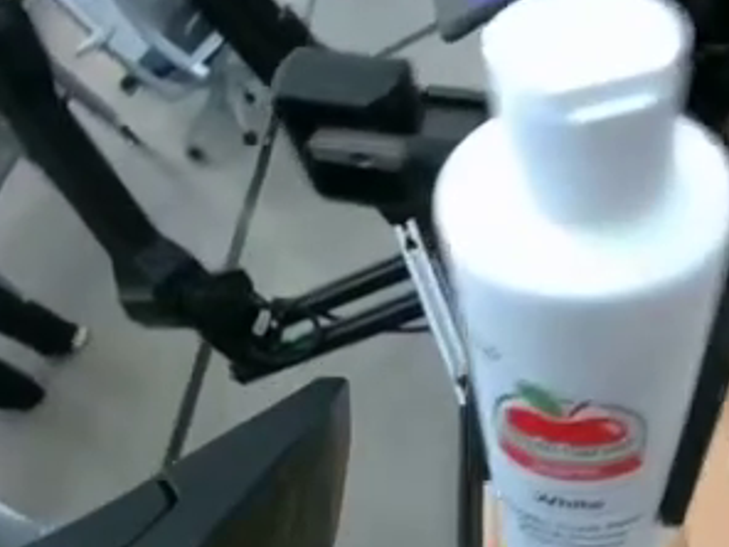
Determine whether pixel [550, 341] is positioned farther from the camera than pixel [294, 287].
(A) No
(B) Yes
Answer: A
Determine whether pixel [387, 291] is positioned farther from the camera than pixel [518, 218].
(A) Yes
(B) No
Answer: A
Determine whether pixel [661, 203] is positioned farther from the camera than pixel [269, 503].
(A) Yes
(B) No
Answer: A
How distant is pixel [294, 287] from pixel [387, 291]?
(A) 3.811 meters
(B) 0.816 meters
(C) 1.764 meters
Answer: C
